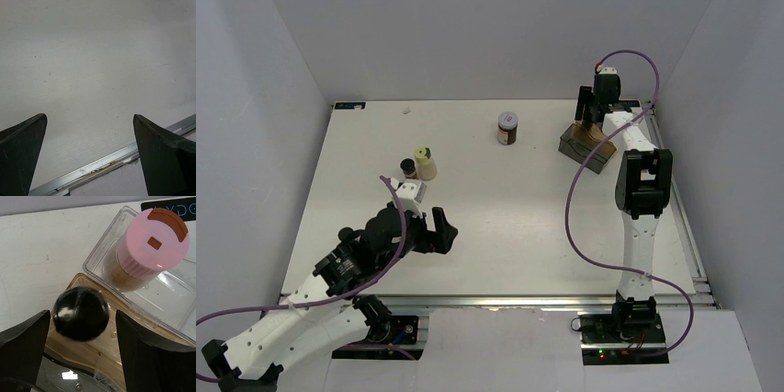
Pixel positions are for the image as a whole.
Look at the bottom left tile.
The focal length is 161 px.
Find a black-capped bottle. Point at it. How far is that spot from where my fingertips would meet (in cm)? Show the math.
Where the fingertips would meet: at (82, 314), depth: about 14.9 cm
Black-capped bottle: at (80, 313), depth: about 11.2 cm
Ahead = object depth - fingertip depth = 11.2 - 14.9 = -3.7 cm
Right of the fingertips: about 0.0 cm
Down from the fingertips: about -0.4 cm
Total distance = sqrt(ahead^2 + right^2 + down^2) = sqrt((-3.7)^2 + 0.0^2 + (-0.4)^2) = 3.7 cm
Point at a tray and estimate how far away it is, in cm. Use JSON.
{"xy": [174, 294], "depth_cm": 22.4}
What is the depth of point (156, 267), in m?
0.114
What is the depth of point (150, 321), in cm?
17.8
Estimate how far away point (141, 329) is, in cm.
9.9
